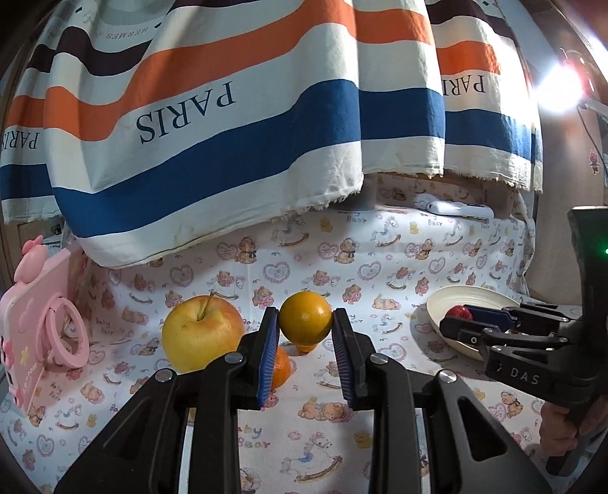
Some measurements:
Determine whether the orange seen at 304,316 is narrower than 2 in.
Yep.
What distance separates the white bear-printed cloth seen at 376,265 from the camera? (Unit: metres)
About 0.324 m.
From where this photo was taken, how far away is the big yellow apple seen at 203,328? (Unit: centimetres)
About 18.5 cm.
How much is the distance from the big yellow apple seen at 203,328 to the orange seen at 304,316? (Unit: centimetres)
About 12.3 cm.
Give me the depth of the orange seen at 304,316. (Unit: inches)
About 4.2 in.
